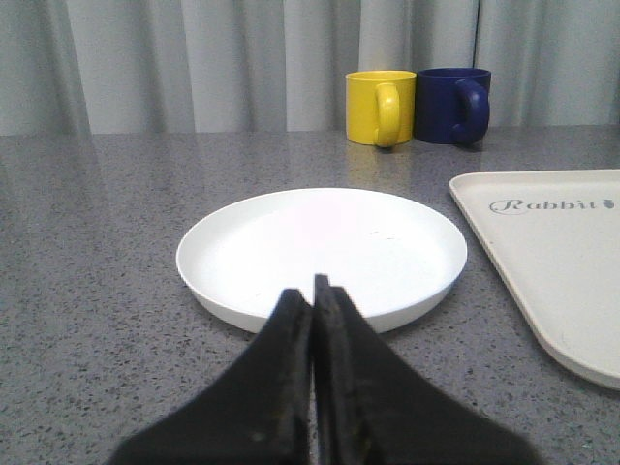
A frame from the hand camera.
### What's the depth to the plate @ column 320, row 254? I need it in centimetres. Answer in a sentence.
The z-distance from the camera to the plate @ column 320, row 254 is 33.6 cm.

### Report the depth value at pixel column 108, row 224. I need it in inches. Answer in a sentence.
Pixel column 108, row 224 has a depth from the camera of 15.7 in.

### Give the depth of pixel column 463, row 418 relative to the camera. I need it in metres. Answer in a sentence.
Pixel column 463, row 418 has a depth from the camera of 0.063 m.

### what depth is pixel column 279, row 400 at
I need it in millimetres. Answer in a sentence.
The z-distance from the camera to pixel column 279, row 400 is 67 mm.

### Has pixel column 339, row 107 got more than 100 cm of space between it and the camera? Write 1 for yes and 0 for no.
0

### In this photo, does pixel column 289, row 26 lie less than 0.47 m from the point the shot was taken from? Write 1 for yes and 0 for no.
0

